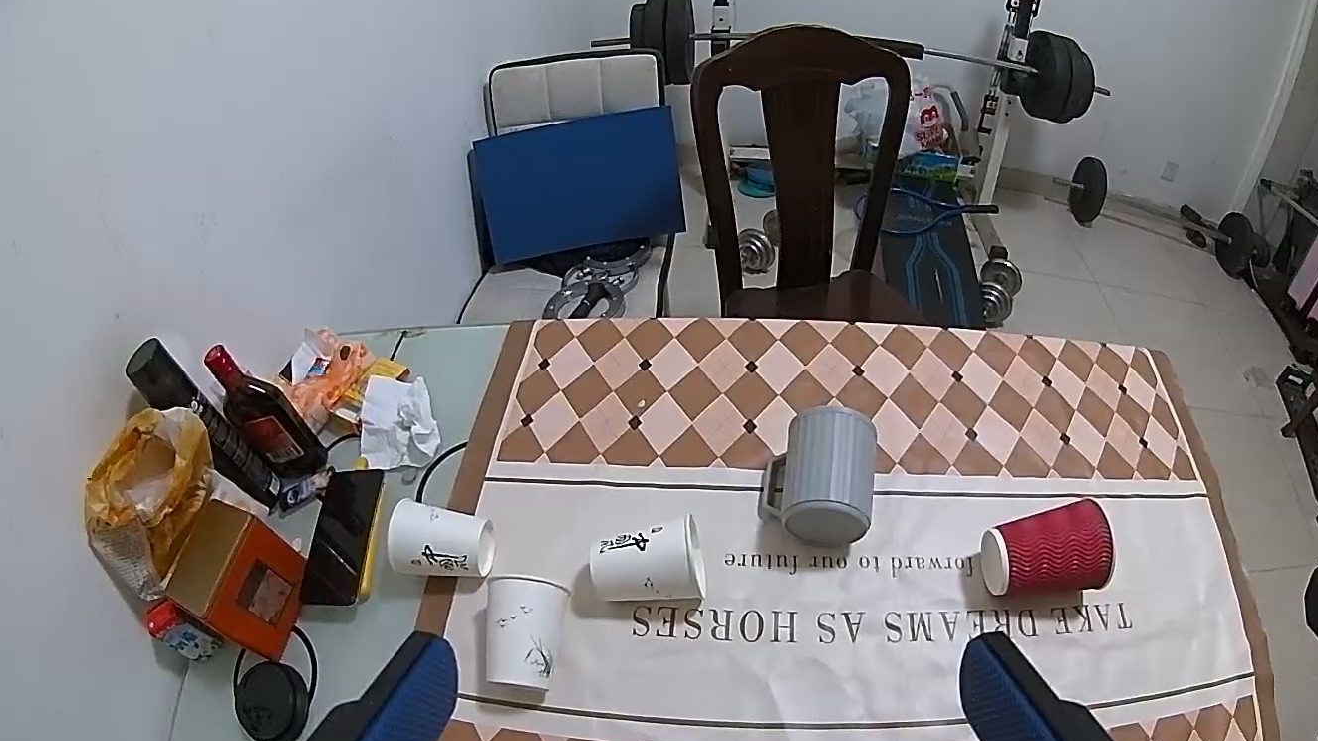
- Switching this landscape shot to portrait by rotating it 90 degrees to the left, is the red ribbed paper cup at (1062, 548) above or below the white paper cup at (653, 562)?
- Above.
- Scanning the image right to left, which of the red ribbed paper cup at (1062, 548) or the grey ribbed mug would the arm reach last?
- The grey ribbed mug.
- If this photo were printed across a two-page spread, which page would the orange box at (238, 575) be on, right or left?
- Left.
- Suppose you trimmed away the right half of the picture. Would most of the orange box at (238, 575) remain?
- Yes.
